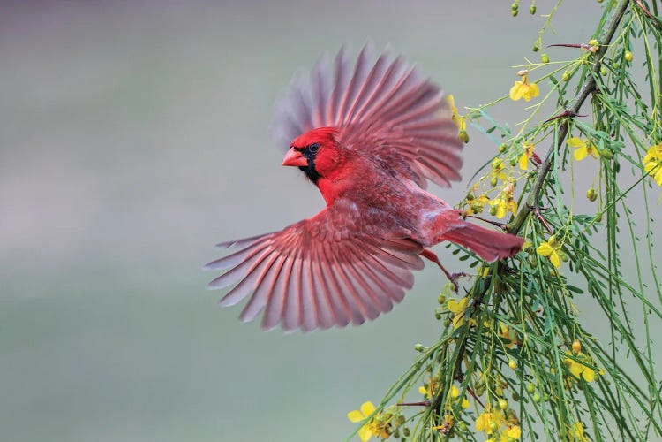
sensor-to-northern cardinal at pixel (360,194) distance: 77.9 centimetres.
